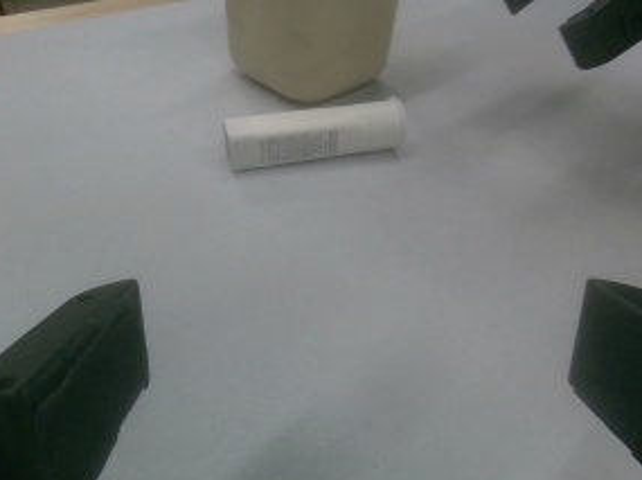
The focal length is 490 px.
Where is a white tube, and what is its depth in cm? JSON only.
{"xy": [300, 136], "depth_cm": 23.2}
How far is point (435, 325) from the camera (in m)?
0.18
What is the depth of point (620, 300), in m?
0.08
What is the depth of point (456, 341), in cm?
17.4
